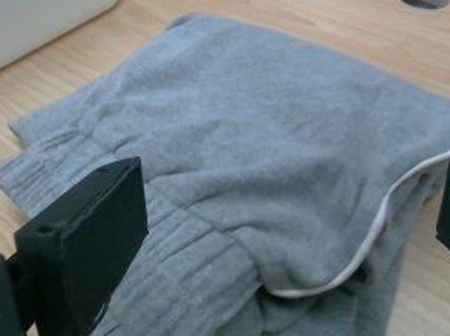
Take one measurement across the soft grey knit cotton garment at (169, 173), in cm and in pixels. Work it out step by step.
Real size ≈ 23.3 cm
Endpoints: (24, 115), (400, 267)
Apparent size = √((400 - 24)² + (267 - 115)²) = 406 px
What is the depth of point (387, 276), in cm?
15.2
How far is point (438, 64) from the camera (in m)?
0.26
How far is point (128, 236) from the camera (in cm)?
8.2
